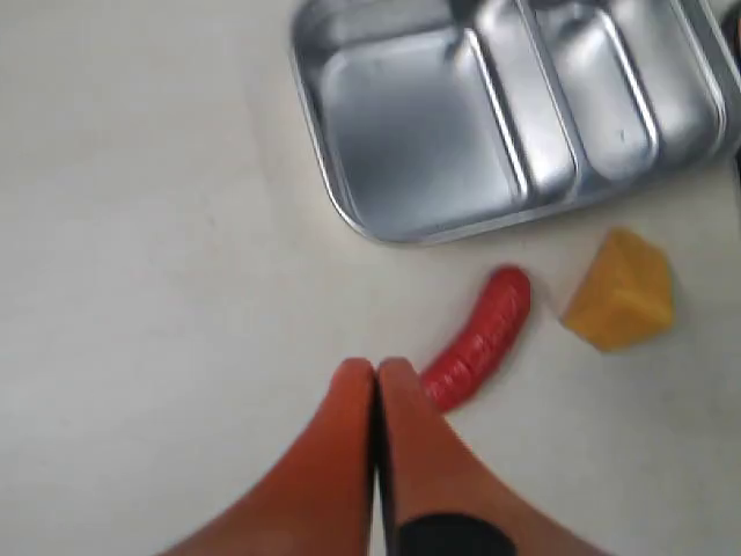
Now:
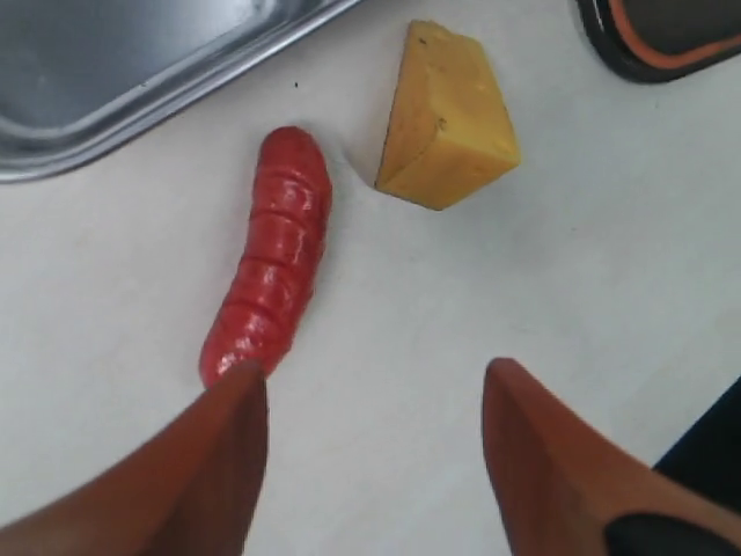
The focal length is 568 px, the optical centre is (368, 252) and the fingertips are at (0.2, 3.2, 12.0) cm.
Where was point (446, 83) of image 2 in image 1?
[628, 266]
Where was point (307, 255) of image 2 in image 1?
[503, 343]
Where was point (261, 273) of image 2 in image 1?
[472, 341]
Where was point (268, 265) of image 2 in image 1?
[479, 337]
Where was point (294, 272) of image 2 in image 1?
[492, 349]
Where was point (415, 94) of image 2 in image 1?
[604, 267]
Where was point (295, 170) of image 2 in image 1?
[513, 289]
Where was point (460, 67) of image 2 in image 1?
[642, 260]
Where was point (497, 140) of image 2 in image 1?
[657, 307]
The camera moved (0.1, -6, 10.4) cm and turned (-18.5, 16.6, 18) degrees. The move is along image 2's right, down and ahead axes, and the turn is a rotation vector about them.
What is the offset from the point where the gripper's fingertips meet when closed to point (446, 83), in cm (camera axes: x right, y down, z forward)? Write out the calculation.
Match in image 1: (628, 266)
Lens distortion: small
Without the rotation = (628, 266) rotated by (18.5, -16.6, -18) degrees = (422, 30)
Shift in y = 30 - 83 = -53 px
Pixels from centre = 30 - 252 = -222 px
Depth = (focal length · move down - pixels from centre · move ahead) / shift = (568 · (-6) - (-222) · 10.4) / (-53) = (-3408 - (-2308.8)) / (-53) = -1099.2 / (-53) = 20.7 cm
Right of the camera = (x - centre x) · depth / focal length = (446 - 368) · 20.7 / 568 = 2.8 cm
Down from the camera = (y - centre y) · depth / focal length = (83 - 252) · 20.7 / 568 = -6.2 cm
From the fingertips = (right, down, depth) - fingertips = (2.8, -6.2, 20.7) - (0.2, 3.2, 12.0) = (2.6, -9.4, 8.7) cm
Between the fingers? no
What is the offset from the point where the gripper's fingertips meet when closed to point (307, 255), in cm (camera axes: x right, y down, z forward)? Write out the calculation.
Match in image 1: (503, 343)
Lens distortion: small
Without the rotation = (503, 343) rotated by (18.5, -16.6, -18) degrees = (330, 140)
Shift in y = 140 - 255 = -115 px
Pixels from centre = 140 - 252 = -112 px
Depth = (focal length · move down - pixels from centre · move ahead) / shift = (568 · (-6) - (-112) · 10.4) / (-115) = (-3408 - (-1164.8)) / (-115) = -2243.2 / (-115) = 19.5 cm
Right of the camera = (x - centre x) · depth / focal length = (307 - 368) · 19.5 / 568 = -2.1 cm
Down from the camera = (y - centre y) · depth / focal length = (255 - 252) · 19.5 / 568 = 0.1 cm
From the fingertips = (right, down, depth) - fingertips = (-2.1, 0.1, 19.5) - (0.2, 3.2, 12.0) = (-2.3, -3.1, 7.5) cm
Between the fingers? no
